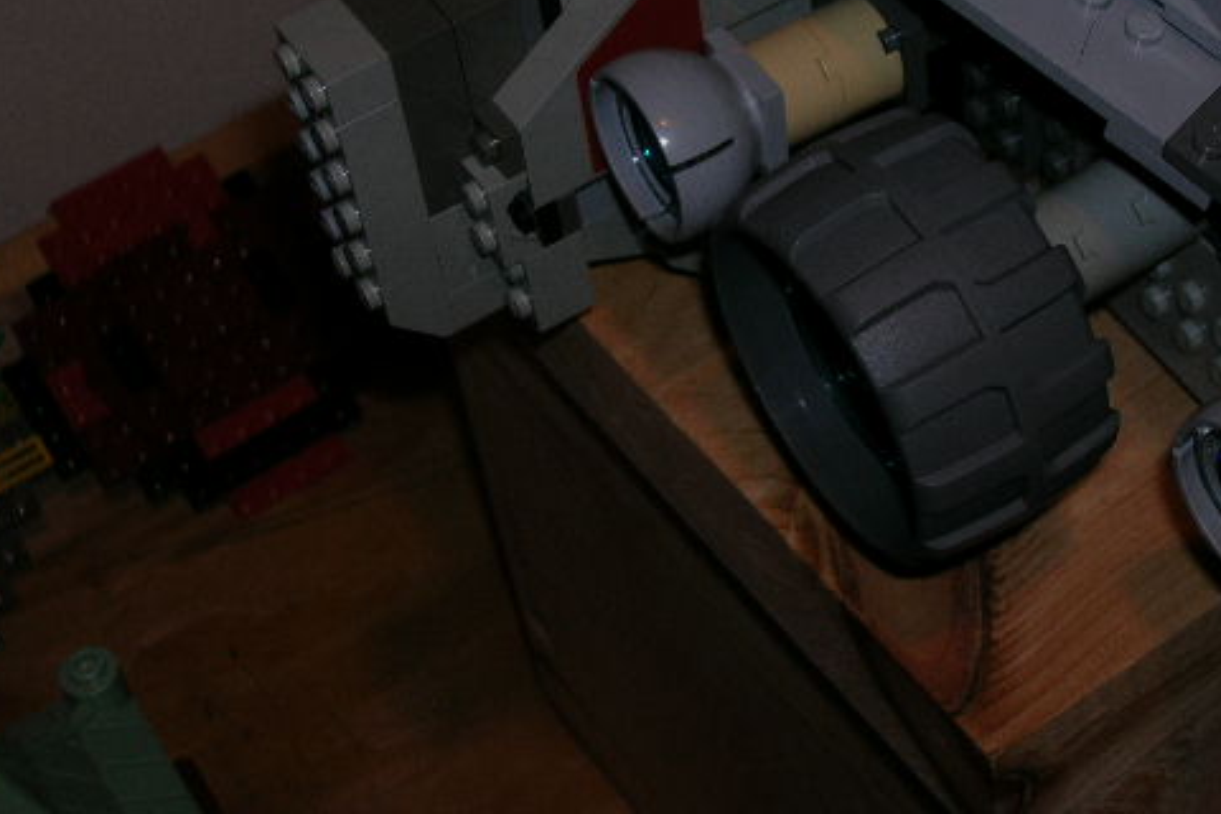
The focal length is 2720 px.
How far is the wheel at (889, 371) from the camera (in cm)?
35.7
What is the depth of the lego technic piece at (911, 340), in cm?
35.7
